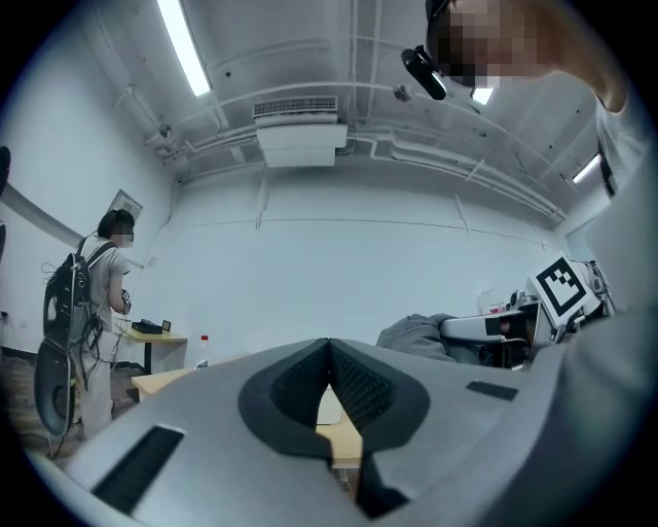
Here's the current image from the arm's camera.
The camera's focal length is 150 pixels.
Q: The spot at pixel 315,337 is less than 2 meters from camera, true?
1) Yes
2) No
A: 1)
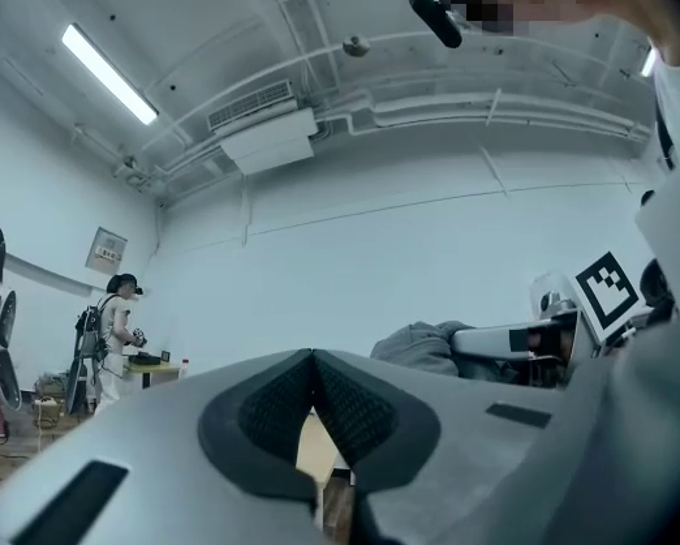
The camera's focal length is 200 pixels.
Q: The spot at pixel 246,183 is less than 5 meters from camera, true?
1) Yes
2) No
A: 1)
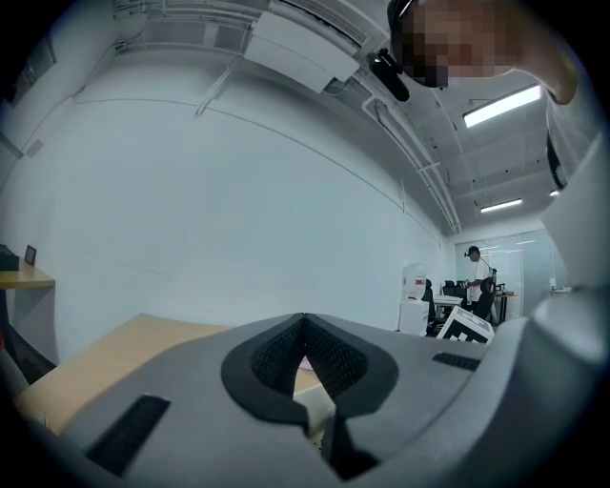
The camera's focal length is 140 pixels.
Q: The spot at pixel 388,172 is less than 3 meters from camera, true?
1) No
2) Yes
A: 2)
